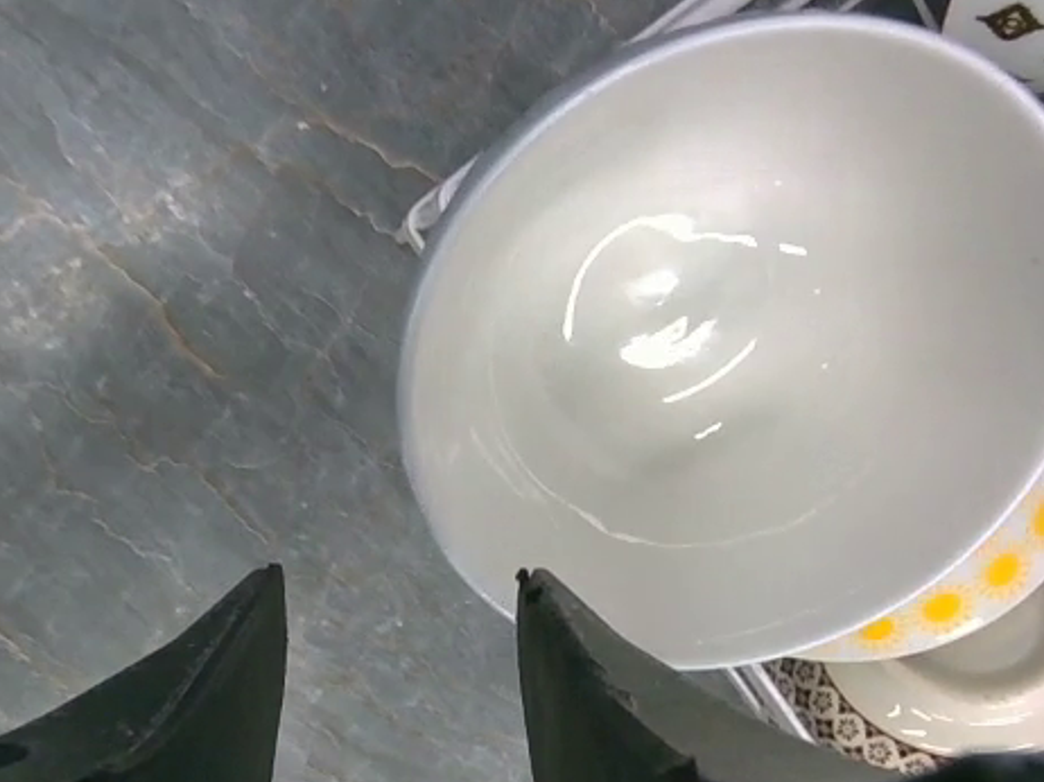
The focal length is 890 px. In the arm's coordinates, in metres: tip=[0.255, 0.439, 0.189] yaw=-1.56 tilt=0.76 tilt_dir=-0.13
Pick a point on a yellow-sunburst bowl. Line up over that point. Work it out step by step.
Yellow-sunburst bowl: at (1022, 563)
Where the gripper would land: (339, 476)
Error right in the image ≈ 0.155 m
Error up in the image ≈ -0.008 m
Image right, in the arm's axes = (cos(yaw), sin(yaw)) = (cos(-1.56), sin(-1.56)) = (0.011, -1.000)
Image up, in the arm's axes = (-sin(yaw), cos(yaw)) = (1.000, 0.011)
Move = error right * image right + error up * image up = 0.155 * (0.011, -1.000) + (-0.008) * (1.000, 0.011) = (-0.006, -0.155) m
Goal = tip + move = (0.255, 0.439) + (-0.006, -0.155) = (0.249, 0.284) m
Distance to move = sqrt((-0.006)^2 + (-0.155)^2) = 0.155 m
Lined up before moving (within 0.02 m)? 0.155 >= 0.02, so no
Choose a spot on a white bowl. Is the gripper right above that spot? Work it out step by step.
White bowl: at (751, 428)
Where the gripper would land: (339, 476)
Error right in the image ≈ 0.077 m
Error up in the image ≈ 0.026 m
Image right, in the arm's axes = (cos(yaw), sin(yaw)) = (cos(-1.56), sin(-1.56)) = (0.011, -1.000)
Image up, in the arm's axes = (-sin(yaw), cos(yaw)) = (1.000, 0.011)
Move = error right * image right + error up * image up = 0.077 * (0.011, -1.000) + 0.026 * (1.000, 0.011) = (0.027, -0.077) m
Goal = tip + move = (0.255, 0.439) + (0.027, -0.077) = (0.282, 0.362) m
Distance to move = sqrt(0.027^2 + (-0.077)^2) = 0.082 m
Lined up (within 0.02 m)? 0.082 >= 0.02, so no
